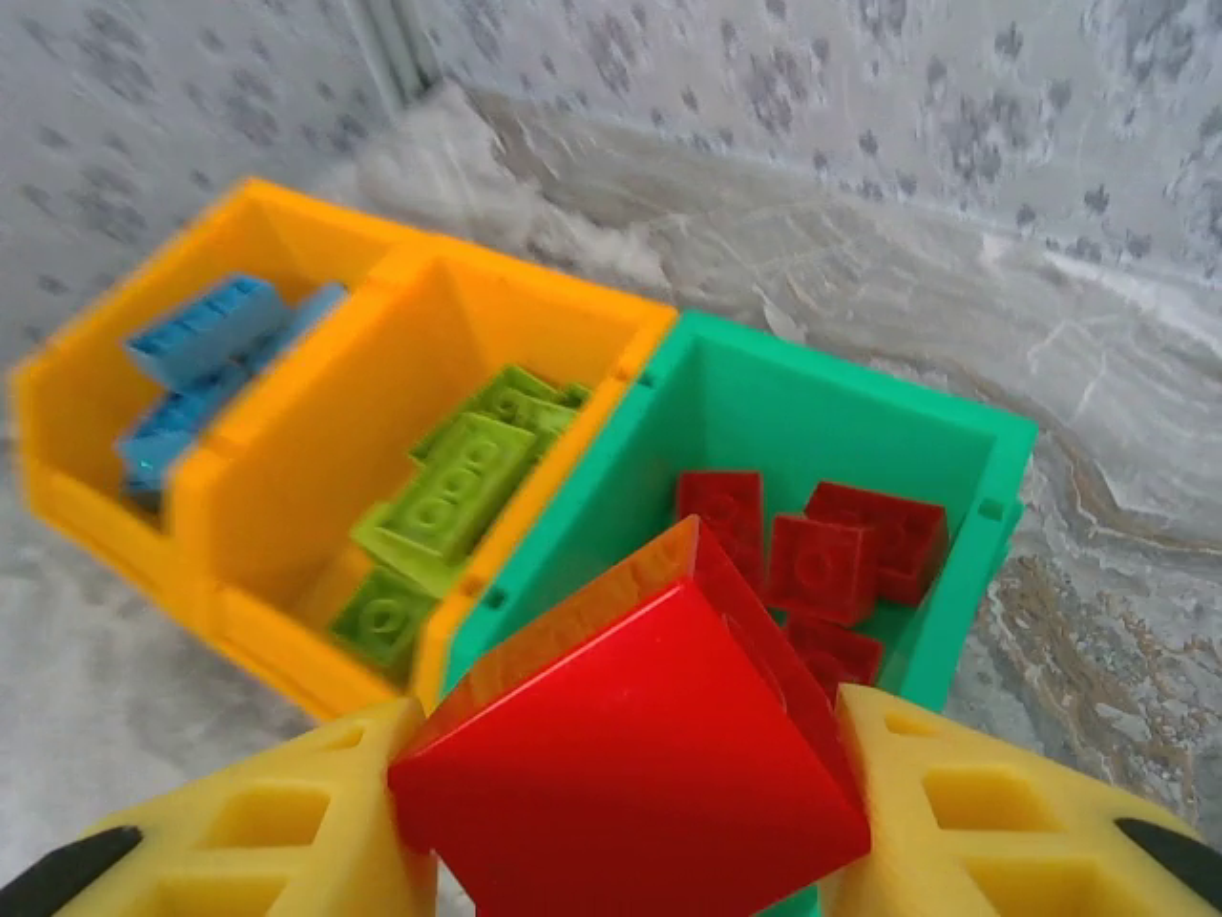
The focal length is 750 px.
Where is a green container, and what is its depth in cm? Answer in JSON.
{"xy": [728, 396], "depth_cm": 27.0}
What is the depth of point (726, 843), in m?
0.069
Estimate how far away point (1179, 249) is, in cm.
34.6
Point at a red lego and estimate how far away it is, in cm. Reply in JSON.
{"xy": [638, 759], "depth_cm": 6.9}
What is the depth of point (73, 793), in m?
0.283
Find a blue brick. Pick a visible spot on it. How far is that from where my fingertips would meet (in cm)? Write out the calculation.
Where the fingertips would meet: pixel (622, 741), depth ≈ 9.3 cm
Blue brick: pixel (218, 325), depth ≈ 33.2 cm
Ahead = object depth - fingertip depth = 33.2 - 9.3 = 23.9 cm
Right of the fingertips ≈ -17.8 cm
Down from the fingertips ≈ -9.5 cm
Total distance = √(ahead² + right² + down²) = √(23.9² + (-17.8)² + (-9.5)²) = 31.3 cm
